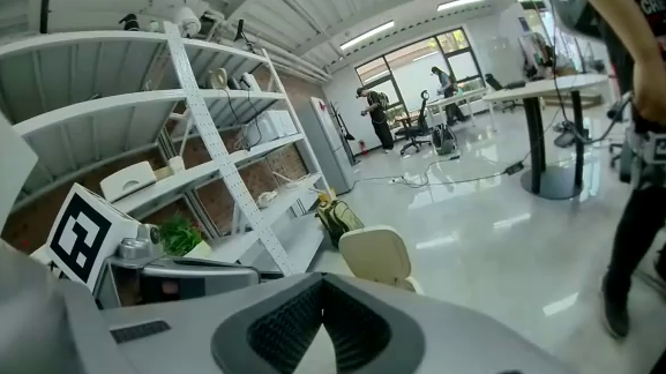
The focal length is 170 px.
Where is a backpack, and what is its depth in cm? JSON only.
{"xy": [337, 217], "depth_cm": 136.2}
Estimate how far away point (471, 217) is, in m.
1.025
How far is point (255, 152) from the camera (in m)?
1.049
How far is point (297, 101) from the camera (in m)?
3.301
